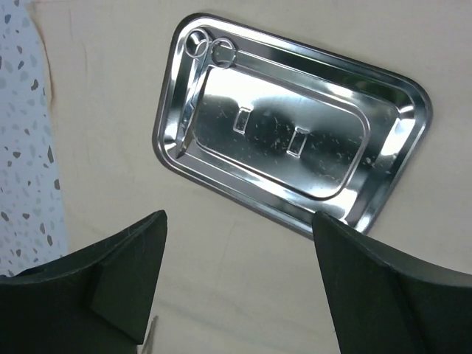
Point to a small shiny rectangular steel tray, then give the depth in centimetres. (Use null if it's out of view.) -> x=383, y=158, 25 centimeters
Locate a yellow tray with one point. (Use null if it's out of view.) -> null
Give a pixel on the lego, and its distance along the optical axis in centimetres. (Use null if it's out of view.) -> null
